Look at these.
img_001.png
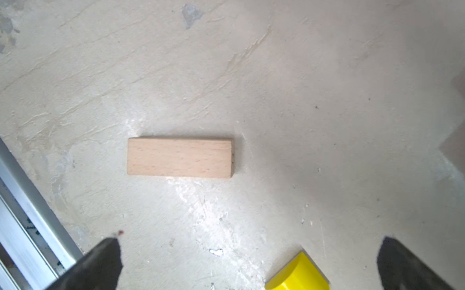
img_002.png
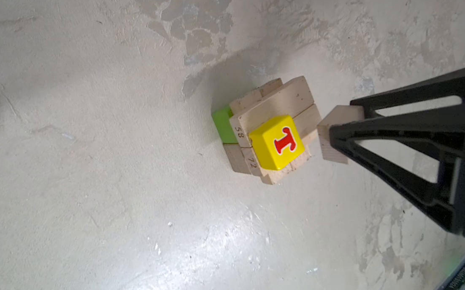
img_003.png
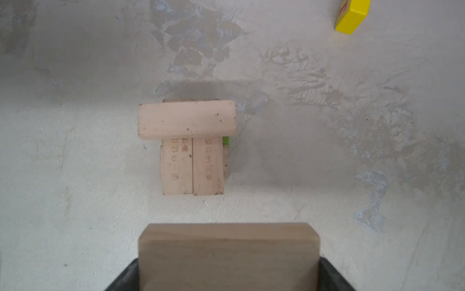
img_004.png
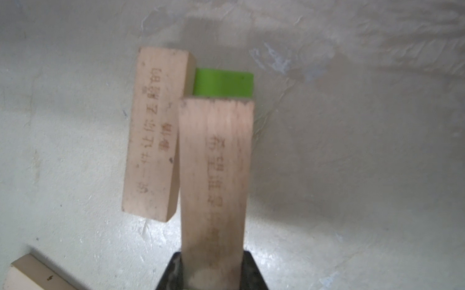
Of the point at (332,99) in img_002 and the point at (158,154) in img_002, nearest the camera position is the point at (158,154) in img_002.
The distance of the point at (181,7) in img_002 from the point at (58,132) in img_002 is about 6 inches.
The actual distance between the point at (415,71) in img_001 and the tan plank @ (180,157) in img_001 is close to 7 inches.
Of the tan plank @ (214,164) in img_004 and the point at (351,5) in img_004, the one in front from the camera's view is the tan plank @ (214,164) in img_004.
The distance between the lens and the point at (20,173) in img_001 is 9 inches.
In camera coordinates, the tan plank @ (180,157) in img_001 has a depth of 8 inches.
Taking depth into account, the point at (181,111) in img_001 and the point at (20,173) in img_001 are 5 inches apart.
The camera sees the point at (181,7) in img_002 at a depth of 10 inches.
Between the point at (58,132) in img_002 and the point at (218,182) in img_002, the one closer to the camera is the point at (58,132) in img_002.
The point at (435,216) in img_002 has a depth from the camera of 7 inches.
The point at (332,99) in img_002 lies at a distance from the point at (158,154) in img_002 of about 9 inches.
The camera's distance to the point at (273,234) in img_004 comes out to 5 inches.
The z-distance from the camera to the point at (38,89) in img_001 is 9 inches.
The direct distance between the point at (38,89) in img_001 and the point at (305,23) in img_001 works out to 8 inches.
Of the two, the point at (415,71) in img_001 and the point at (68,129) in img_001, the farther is the point at (68,129) in img_001.
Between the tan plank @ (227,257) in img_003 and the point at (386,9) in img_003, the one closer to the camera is the tan plank @ (227,257) in img_003.
